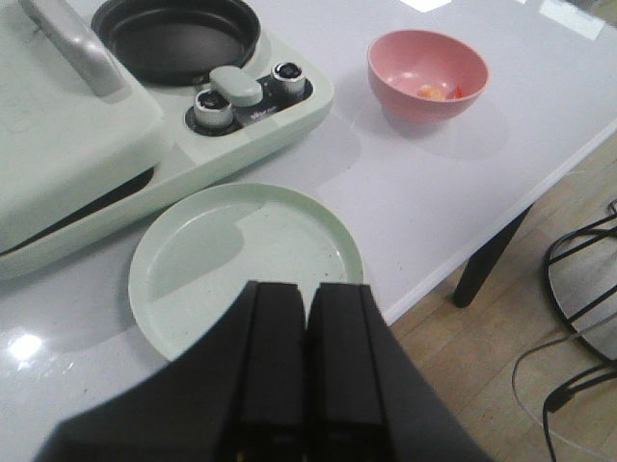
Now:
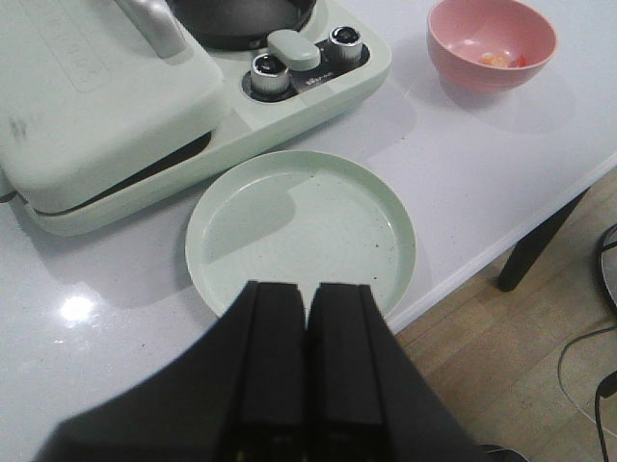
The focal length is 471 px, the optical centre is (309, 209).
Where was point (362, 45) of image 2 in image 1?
[304, 80]
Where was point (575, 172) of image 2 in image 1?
[510, 195]
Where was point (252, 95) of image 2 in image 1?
[196, 130]
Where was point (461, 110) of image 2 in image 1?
[403, 138]
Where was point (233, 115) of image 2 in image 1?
[177, 149]
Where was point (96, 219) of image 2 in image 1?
[33, 262]
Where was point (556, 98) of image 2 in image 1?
[491, 125]
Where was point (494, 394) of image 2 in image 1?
[454, 410]
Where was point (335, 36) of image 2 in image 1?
[277, 71]
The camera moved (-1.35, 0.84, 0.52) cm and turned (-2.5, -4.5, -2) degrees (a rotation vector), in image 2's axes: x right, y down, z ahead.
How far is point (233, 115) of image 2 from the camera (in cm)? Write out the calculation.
In image 1: (177, 149)
Lens distortion: small
With the camera's turn undone = (177, 149) rotated by (2.5, 4.5, 2) degrees = (218, 125)
Parallax in x = 218 - 233 = -15 px
Pixels from centre = 218 - 309 = -91 px
Depth = (focal length * move right - pixels from centre * move ahead) / parallax = (471 * (-1.35) - (-91) * 0.52) / (-15) = (-635.85 - (-47.32)) / (-15) = -588.53 / (-15) = 39.2 cm
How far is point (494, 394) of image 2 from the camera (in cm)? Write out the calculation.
In image 1: (454, 410)
Lens distortion: small
With the camera's turn undone = (454, 410) rotated by (2.5, 4.5, 2) degrees = (486, 397)
Parallax in x = 486 - 494 = -8 px, too small to triangulate
Depth by eye ≈ 110.0 cm
